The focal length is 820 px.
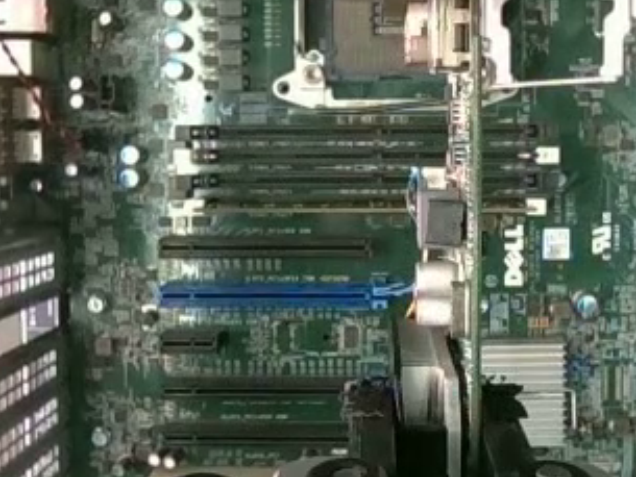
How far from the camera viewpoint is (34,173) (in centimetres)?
35.5

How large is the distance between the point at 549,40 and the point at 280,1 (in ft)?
0.376

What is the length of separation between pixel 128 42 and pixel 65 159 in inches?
2.23

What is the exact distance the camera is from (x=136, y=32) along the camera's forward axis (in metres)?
0.352

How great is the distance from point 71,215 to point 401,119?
14.8cm

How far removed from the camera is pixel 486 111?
34.0cm

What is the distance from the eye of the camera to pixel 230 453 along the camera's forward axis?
1.207 ft

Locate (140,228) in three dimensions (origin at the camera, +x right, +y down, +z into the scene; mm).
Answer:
(-76, -5, 361)

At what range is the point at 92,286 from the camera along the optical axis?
0.367 m

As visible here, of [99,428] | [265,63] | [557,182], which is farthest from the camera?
[99,428]

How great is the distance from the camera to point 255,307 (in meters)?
0.360

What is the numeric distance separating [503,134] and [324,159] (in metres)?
0.076

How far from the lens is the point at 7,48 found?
0.332 metres

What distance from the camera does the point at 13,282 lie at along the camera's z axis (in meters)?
0.318

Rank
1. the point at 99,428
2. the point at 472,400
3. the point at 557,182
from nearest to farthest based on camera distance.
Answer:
the point at 472,400
the point at 557,182
the point at 99,428

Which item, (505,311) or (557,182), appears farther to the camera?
(505,311)

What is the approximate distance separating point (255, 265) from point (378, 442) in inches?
9.12

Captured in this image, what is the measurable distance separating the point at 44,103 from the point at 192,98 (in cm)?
6.0

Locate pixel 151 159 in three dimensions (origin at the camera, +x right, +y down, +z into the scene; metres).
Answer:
(-0.071, -0.034, 0.357)

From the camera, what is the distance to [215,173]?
352 mm

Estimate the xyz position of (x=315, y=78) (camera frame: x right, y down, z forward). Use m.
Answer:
(-0.001, -0.068, 0.342)

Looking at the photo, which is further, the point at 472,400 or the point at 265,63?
the point at 265,63

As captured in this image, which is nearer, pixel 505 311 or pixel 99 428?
pixel 505 311
